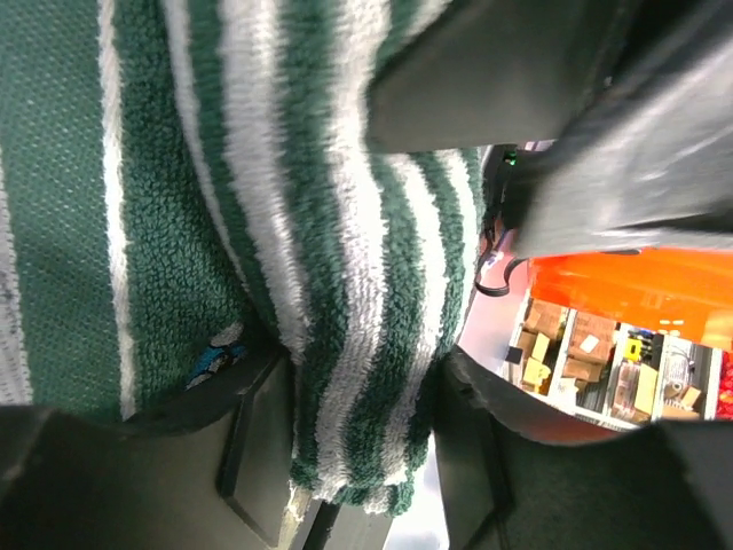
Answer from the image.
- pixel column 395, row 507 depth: 13.3 cm
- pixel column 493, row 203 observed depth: 37.3 cm
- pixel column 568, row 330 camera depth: 349.1 cm
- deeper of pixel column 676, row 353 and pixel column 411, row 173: pixel column 676, row 353
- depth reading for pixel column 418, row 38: 8.1 cm
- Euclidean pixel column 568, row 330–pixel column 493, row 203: 347.9 cm
